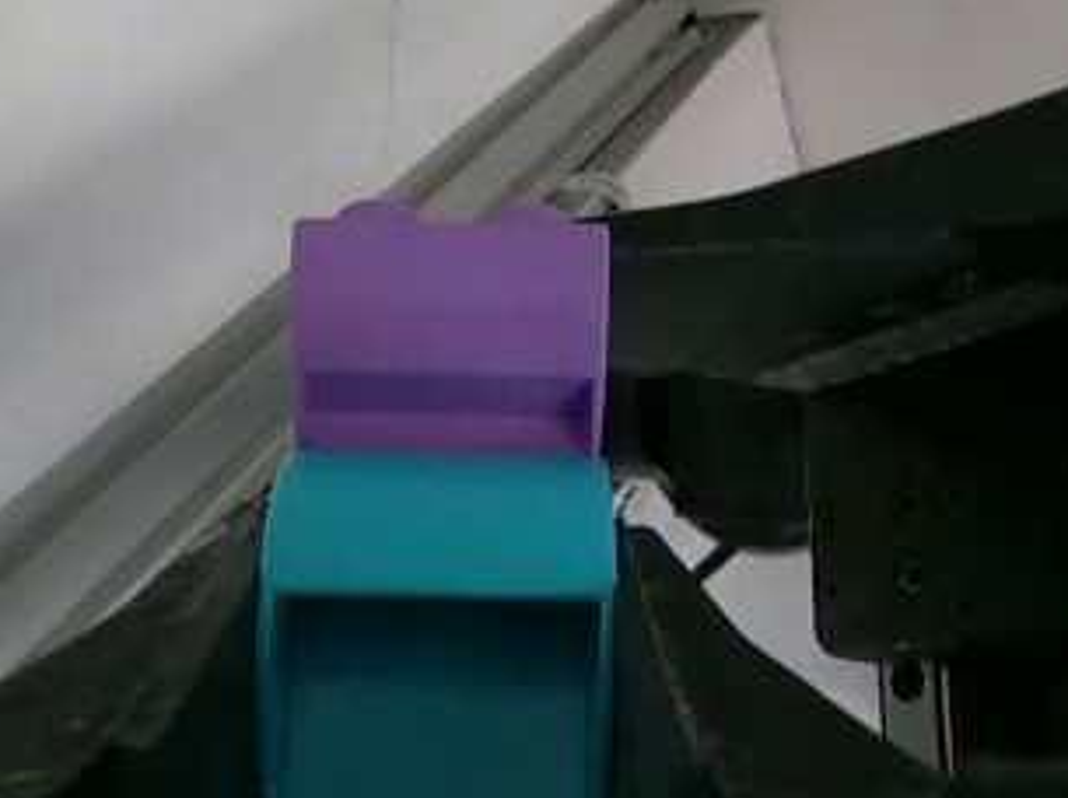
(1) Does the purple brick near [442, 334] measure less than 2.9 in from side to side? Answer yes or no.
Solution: Yes.
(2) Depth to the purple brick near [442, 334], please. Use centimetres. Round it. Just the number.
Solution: 13
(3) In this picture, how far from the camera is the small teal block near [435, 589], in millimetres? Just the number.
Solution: 124
